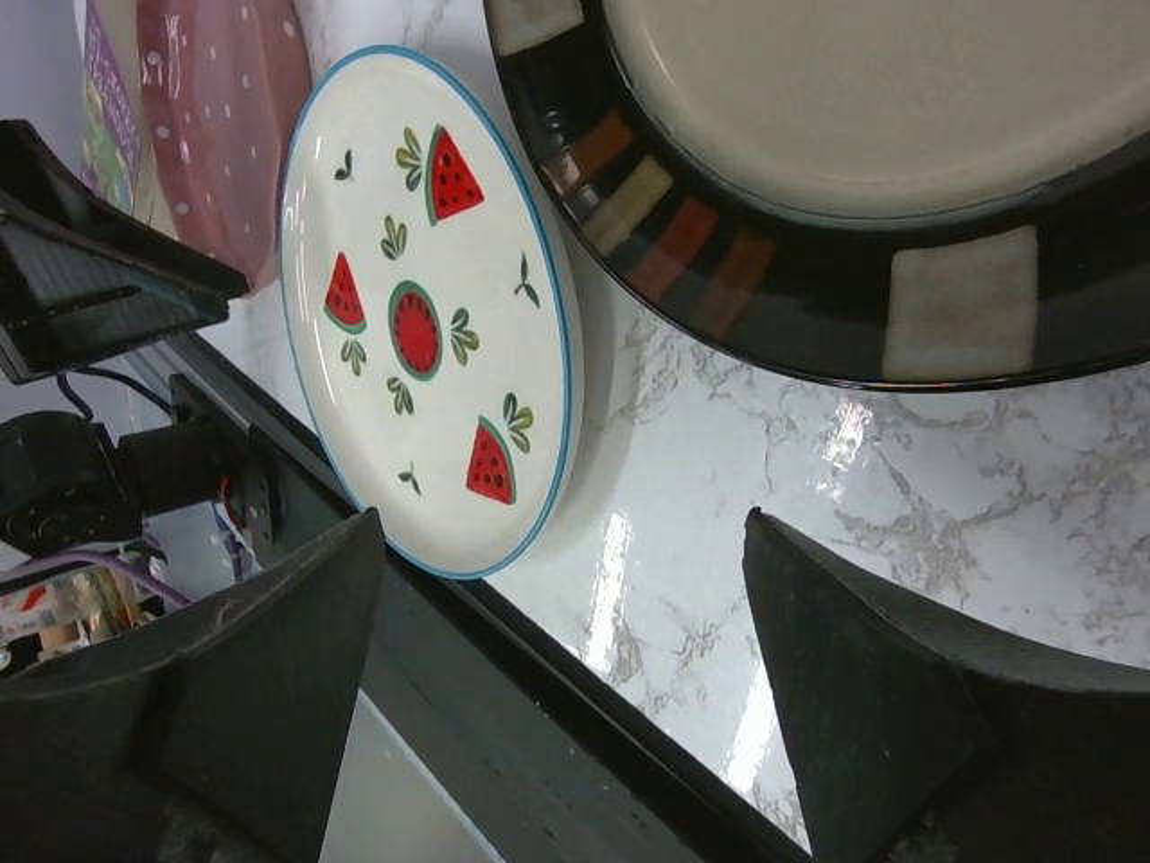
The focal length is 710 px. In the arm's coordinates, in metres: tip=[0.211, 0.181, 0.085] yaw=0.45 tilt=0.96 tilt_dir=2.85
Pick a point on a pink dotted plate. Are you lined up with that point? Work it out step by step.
Pink dotted plate: at (225, 72)
Going straight down, the gripper lands at: (750, 457)
Error right in the picture ~ -0.315 m
Error up in the picture ~ 0.143 m
Picture right, in the arm's axes = (cos(yaw), sin(yaw)) = (cos(0.45), sin(0.45)) = (0.900, 0.435)
Picture up, in the arm's axes = (-sin(yaw), cos(yaw)) = (-0.435, 0.900)
Move = error right * picture right + error up * picture up = -0.315 * (0.900, 0.435) + 0.143 * (-0.435, 0.900) = (-0.346, -0.008) m
Goal = tip + move = (0.211, 0.181) + (-0.346, -0.008) = (-0.135, 0.173) m
Distance to move = sqrt((-0.346)**2 + (-0.008)**2) = 0.346 m
Lined up (within 0.02 m)? 0.346 >= 0.02, so no
